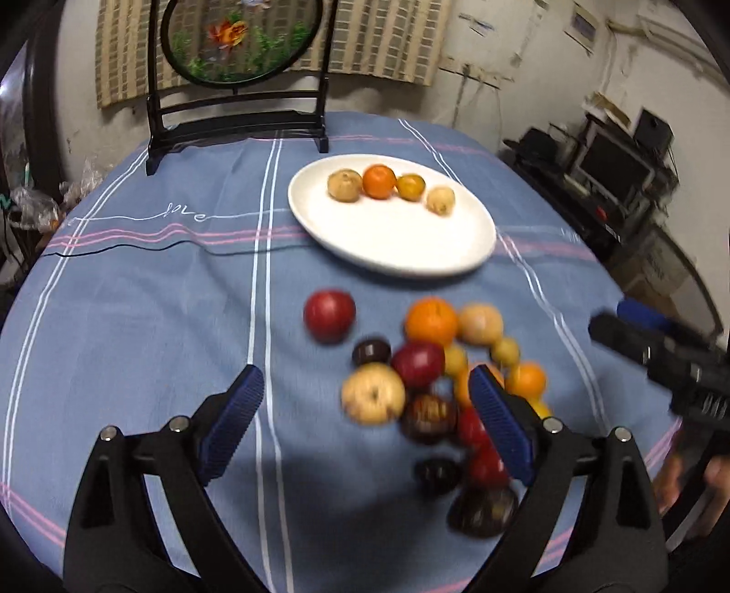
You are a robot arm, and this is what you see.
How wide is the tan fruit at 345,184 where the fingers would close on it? I'd estimate 4.3 cm.
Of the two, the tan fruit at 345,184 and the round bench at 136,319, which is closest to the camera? Pretty sure it's the round bench.
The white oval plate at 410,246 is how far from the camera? It's 30.8 cm away.
